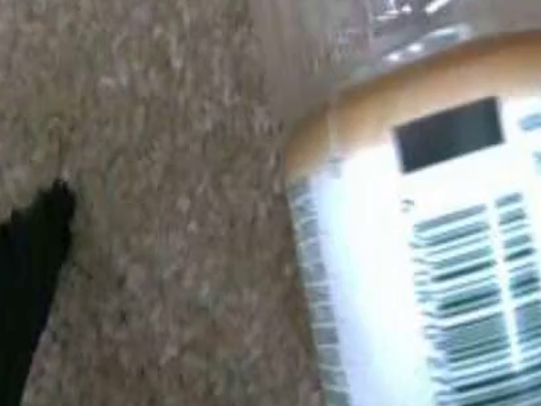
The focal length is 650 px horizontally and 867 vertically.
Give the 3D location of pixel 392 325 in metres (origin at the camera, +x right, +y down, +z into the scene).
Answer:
(0.018, 0.013, 0.094)

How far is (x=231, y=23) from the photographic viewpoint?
0.439 feet

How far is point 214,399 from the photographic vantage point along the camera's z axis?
12.4 centimetres

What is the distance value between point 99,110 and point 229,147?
0.03m

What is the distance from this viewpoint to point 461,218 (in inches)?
3.59

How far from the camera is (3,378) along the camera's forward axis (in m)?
0.10

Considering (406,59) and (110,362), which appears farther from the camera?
(110,362)

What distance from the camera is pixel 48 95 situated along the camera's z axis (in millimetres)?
121

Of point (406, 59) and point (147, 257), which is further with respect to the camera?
point (147, 257)

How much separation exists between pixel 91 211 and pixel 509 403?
0.08 metres

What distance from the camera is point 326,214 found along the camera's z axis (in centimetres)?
10.1

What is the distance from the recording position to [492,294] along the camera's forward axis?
3.54 inches

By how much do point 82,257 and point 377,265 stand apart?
0.06 metres

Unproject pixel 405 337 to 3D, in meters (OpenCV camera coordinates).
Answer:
(0.019, 0.014, 0.093)

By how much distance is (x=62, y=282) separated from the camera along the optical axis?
0.388 feet

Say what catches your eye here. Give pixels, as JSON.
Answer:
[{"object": "clear plastic bottle", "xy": [460, 309]}]

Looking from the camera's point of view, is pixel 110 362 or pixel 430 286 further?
pixel 110 362

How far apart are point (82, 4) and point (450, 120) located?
0.07 metres
